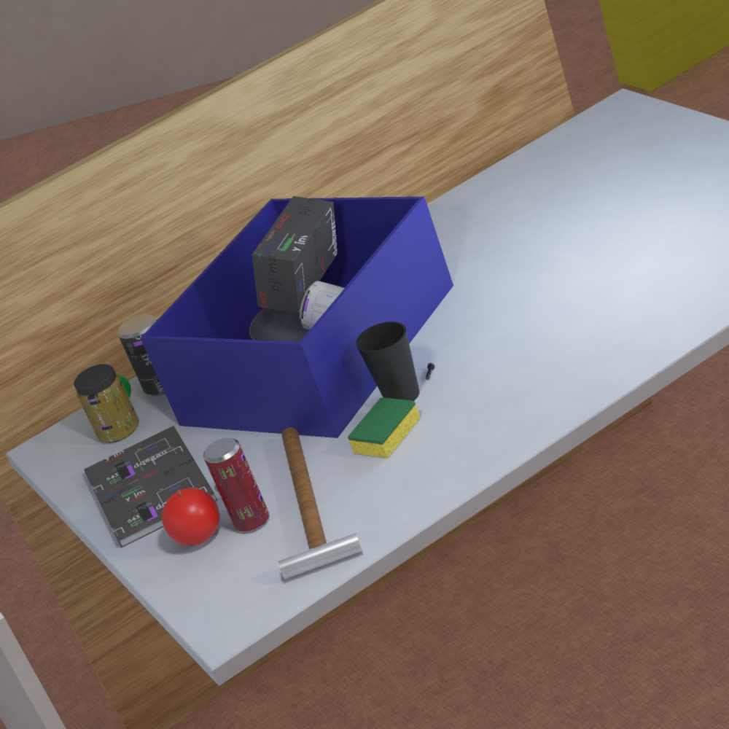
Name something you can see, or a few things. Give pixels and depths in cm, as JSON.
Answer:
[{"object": "sponge", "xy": [383, 427], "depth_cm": 246.9}, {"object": "book", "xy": [143, 483], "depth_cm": 257.5}]

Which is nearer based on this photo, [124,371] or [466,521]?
[124,371]

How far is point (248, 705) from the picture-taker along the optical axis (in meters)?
3.397

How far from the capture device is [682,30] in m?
5.064

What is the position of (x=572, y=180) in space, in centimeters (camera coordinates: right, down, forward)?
(36.0, -31.8, 297.8)

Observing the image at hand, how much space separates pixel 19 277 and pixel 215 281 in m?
0.394

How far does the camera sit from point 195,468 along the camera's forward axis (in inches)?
101.04

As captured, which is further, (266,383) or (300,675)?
(300,675)

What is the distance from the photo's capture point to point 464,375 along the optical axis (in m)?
2.578

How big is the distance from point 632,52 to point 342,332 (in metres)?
2.780

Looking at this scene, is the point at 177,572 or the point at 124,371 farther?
the point at 124,371

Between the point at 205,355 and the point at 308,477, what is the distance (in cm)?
26.3

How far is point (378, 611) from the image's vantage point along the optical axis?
351.2 cm

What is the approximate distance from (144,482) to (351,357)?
0.361 m

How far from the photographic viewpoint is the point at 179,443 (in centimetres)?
263.7

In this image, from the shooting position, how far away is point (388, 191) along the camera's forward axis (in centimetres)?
326.9

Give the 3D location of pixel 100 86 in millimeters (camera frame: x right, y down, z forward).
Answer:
(-960, -1010, 6262)

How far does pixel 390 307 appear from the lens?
2648 mm
